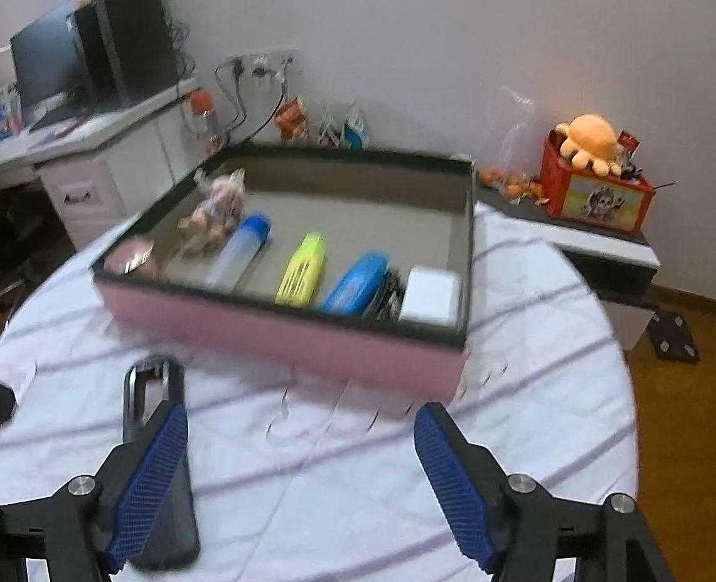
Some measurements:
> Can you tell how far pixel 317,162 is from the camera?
39.7 centimeters
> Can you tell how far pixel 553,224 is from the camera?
95.2 centimeters
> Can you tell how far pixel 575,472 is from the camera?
18.3 centimeters
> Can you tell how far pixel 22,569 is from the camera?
4.3 centimeters
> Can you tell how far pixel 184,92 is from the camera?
104.4 centimeters
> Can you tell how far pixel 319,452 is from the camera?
20.4 centimeters
